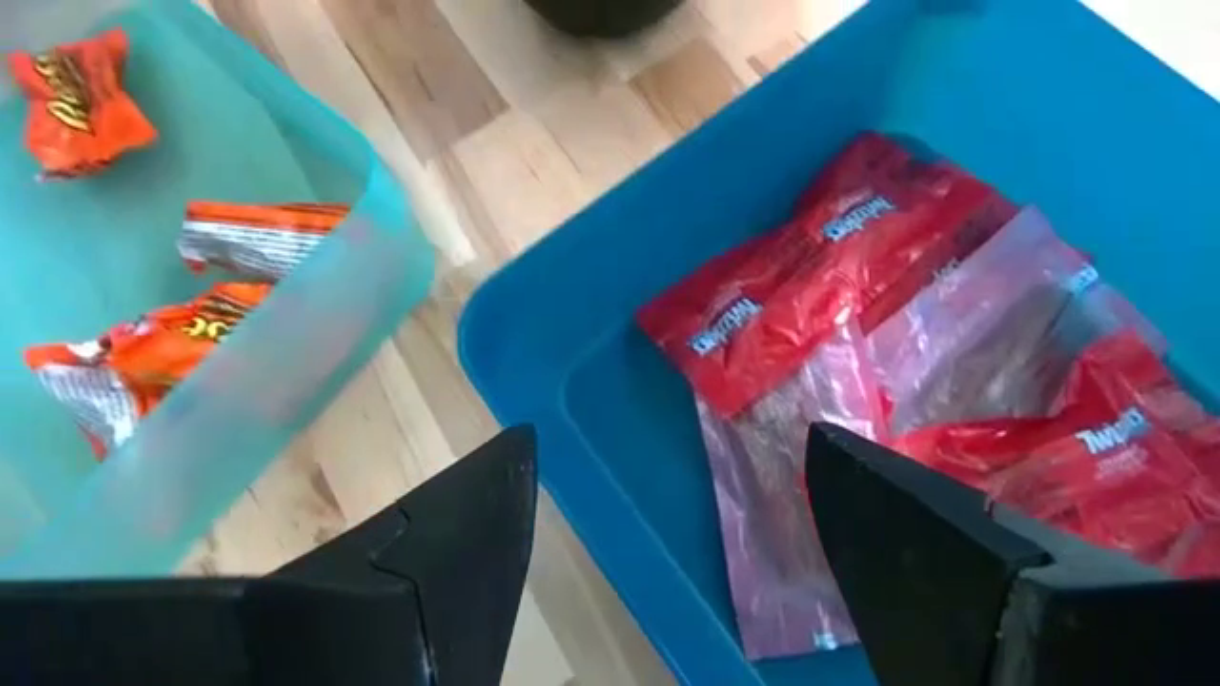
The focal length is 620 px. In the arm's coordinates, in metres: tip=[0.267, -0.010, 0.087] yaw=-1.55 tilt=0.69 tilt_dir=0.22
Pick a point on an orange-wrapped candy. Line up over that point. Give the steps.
Orange-wrapped candy: pixel (86, 124)
Going straight down, the gripper lands at: (703, 491)
Offset right in the image ≈ -0.252 m
Offset up in the image ≈ 0.151 m
Image right, in the arm's axes = (cos(yaw), sin(yaw)) = (cos(-1.55), sin(-1.55)) = (0.021, -1.000)
Image up, in the arm's axes = (-sin(yaw), cos(yaw)) = (1.000, 0.021)
Move = offset right · image right + offset up · image up = -0.252 · (0.021, -1.000) + 0.151 · (1.000, 0.021) = (0.146, 0.255) m
Target = tip + move = (0.267, -0.010) + (0.146, 0.255) = (0.413, 0.245) m
Distance to move = √(0.146² + 0.255²) = 0.294 m
Already lined up (within 0.02 m)? 0.294 ≥ 0.02, so no
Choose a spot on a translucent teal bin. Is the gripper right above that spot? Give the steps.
Translucent teal bin: pixel (256, 145)
Going straight down, the gripper lands at: (703, 491)
Offset right in the image ≈ -0.186 m
Offset up in the image ≈ 0.147 m
Image right, in the arm's axes = (cos(yaw), sin(yaw)) = (cos(-1.55), sin(-1.55)) = (0.021, -1.000)
Image up, in the arm's axes = (-sin(yaw), cos(yaw)) = (1.000, 0.021)
Move = offset right · image right + offset up · image up = -0.186 · (0.021, -1.000) + 0.147 · (1.000, 0.021) = (0.143, 0.189) m
Target = tip + move = (0.267, -0.010) + (0.143, 0.189) = (0.410, 0.179) m
Distance to move = √(0.143² + 0.189²) = 0.237 m
Lined up (within 0.02 m)? 0.237 ≥ 0.02, so no
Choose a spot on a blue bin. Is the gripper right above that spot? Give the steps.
Blue bin: pixel (1011, 79)
Going straight down, the gripper lands at: (703, 491)
Offset right in the image ≈ 0.095 m
Offset up in the image ≈ 0.113 m
Image right, in the arm's axes = (cos(yaw), sin(yaw)) = (cos(-1.55), sin(-1.55)) = (0.021, -1.000)
Image up, in the arm's axes = (-sin(yaw), cos(yaw)) = (1.000, 0.021)
Move = offset right · image right + offset up · image up = 0.095 · (0.021, -1.000) + 0.113 · (1.000, 0.021) = (0.115, -0.093) m
Target = tip + move = (0.267, -0.010) + (0.115, -0.093) = (0.382, -0.103) m
Distance to move = √(0.115² + (-0.093)²) = 0.148 m
Lined up (within 0.02 m)? 0.148 ≥ 0.02, so no
